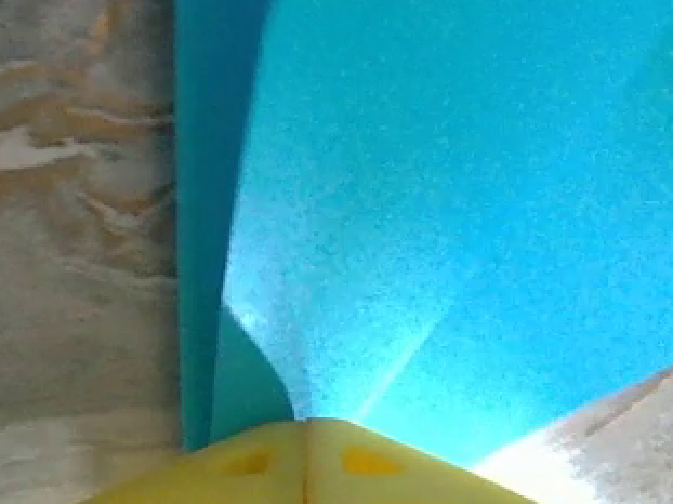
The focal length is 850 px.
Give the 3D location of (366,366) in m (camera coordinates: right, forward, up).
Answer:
(0.003, 0.098, -0.013)

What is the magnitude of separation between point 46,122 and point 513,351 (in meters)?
0.072

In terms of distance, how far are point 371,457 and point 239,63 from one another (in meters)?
0.039

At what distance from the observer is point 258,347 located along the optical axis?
0.087 meters

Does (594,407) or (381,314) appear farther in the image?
(594,407)

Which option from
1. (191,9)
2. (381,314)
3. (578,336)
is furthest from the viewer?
(578,336)

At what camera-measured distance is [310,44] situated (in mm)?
73

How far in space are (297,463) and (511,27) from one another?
0.048m

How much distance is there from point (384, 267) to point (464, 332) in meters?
0.020

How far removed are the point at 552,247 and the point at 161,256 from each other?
0.053 m

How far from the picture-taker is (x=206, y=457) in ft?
0.270

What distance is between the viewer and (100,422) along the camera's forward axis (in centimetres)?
8.4

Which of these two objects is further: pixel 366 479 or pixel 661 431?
pixel 661 431

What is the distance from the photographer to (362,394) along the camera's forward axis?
0.100m

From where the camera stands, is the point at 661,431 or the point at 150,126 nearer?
the point at 150,126

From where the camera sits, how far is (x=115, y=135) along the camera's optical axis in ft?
0.227

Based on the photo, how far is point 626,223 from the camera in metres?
0.117

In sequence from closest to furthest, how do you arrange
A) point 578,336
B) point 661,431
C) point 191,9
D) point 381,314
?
point 191,9 < point 381,314 < point 578,336 < point 661,431

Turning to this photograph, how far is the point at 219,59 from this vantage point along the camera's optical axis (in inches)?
2.72

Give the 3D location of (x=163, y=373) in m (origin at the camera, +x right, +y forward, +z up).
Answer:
(-0.017, 0.085, -0.012)

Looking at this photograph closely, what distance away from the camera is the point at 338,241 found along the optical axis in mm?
87

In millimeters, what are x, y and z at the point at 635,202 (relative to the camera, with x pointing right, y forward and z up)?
(40, 116, 7)
